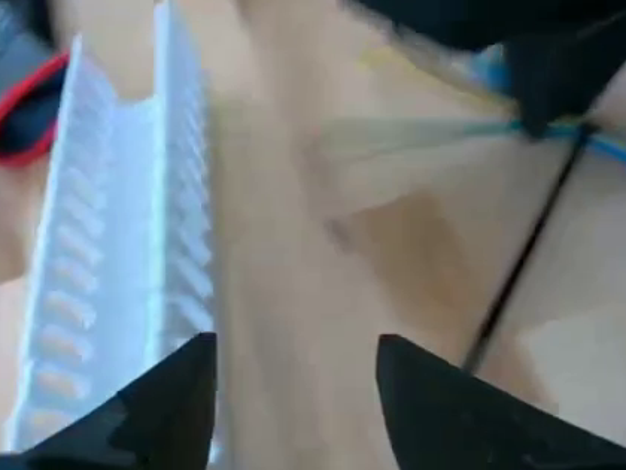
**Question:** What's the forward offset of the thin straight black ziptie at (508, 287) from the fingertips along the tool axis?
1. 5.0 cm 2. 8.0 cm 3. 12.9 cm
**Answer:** 2. 8.0 cm

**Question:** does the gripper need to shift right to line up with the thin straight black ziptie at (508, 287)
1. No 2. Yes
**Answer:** 2. Yes

